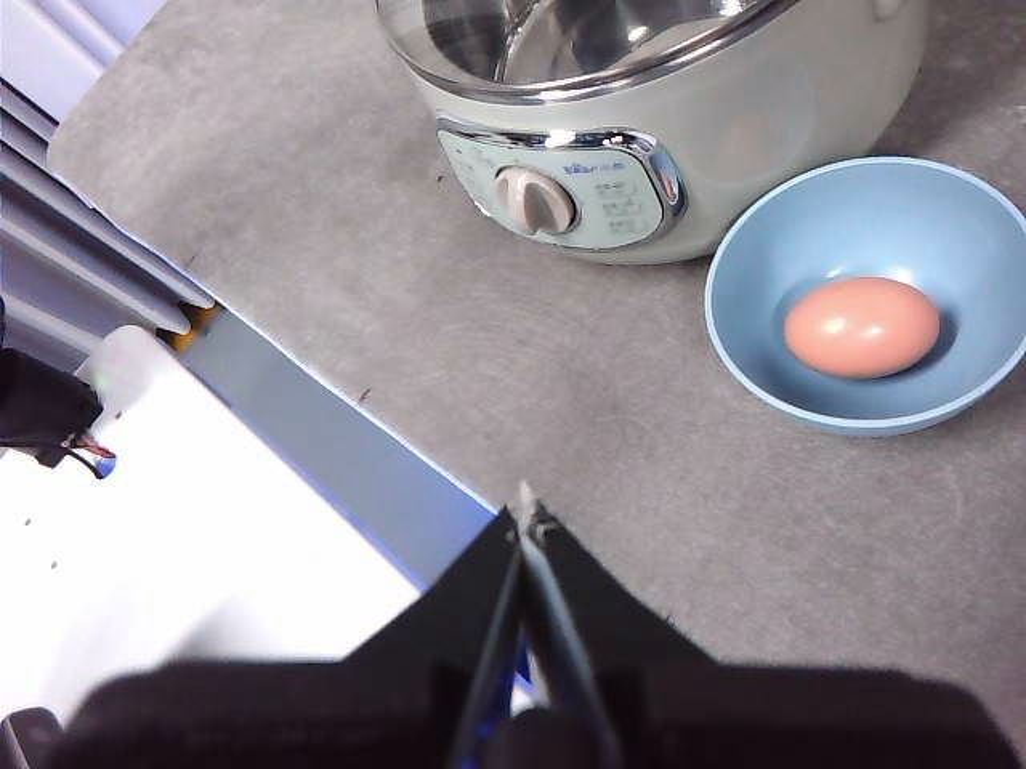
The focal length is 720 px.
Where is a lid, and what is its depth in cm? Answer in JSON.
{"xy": [483, 48], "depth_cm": 39.4}
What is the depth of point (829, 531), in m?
0.301
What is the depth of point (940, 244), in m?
0.307
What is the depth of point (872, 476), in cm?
30.3
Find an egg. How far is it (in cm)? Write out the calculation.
Pixel: (856, 327)
Edges: (862, 277), (862, 377)
Size in the image = 377 − 277 = 100 px
Actual size ≈ 4.2 cm
Depth = focal length × actual size / size in the image = 720 × 4.2 / 100 = 30.2 cm
